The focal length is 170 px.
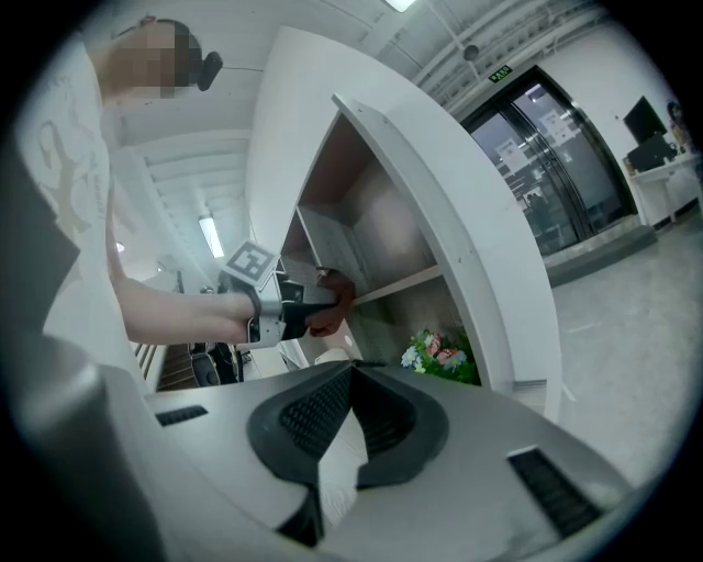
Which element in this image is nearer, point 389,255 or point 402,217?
point 402,217

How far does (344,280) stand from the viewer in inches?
13.56

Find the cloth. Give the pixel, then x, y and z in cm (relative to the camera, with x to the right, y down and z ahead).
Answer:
[345,289], at (-1.2, 2.3, 32.6)

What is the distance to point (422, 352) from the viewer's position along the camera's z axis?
231 millimetres

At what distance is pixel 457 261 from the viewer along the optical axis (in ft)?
0.559

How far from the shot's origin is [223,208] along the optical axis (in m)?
2.008

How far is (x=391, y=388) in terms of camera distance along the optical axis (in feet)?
0.228

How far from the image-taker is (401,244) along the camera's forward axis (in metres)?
0.347

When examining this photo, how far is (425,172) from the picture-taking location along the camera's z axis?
0.755ft

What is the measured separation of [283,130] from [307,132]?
297mm

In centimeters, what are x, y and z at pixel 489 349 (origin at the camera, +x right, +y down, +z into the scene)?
(16.7, 8.8, 15.7)

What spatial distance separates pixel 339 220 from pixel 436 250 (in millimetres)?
339

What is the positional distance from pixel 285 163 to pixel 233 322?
2.813ft

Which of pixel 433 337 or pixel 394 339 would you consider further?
pixel 394 339

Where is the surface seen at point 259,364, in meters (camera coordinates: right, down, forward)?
(-1.012, 0.963, 1.563)

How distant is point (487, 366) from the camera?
14.7 centimetres

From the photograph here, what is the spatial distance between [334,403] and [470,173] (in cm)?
33.3

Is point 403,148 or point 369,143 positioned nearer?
point 369,143
